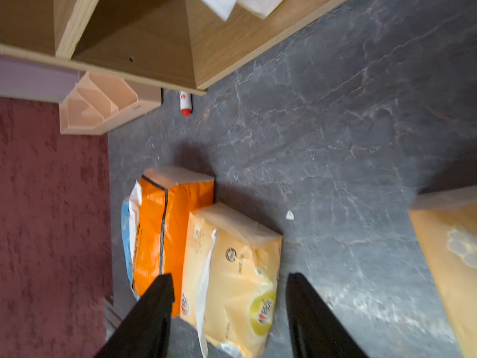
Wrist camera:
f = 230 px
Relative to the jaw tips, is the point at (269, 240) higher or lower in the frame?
higher
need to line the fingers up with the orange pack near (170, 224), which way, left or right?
left
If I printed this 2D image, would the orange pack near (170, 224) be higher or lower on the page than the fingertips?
higher
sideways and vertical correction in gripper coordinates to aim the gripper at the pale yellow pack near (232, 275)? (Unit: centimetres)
right: 0.5 centimetres; down: 10.9 centimetres
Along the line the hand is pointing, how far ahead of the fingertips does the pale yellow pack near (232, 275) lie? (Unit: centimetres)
about 9.0 centimetres
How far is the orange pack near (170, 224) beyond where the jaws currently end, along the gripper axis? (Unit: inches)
about 5.6 inches
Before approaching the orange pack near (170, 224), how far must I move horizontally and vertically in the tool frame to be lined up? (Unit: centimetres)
left: 6.5 centimetres; down: 9.8 centimetres
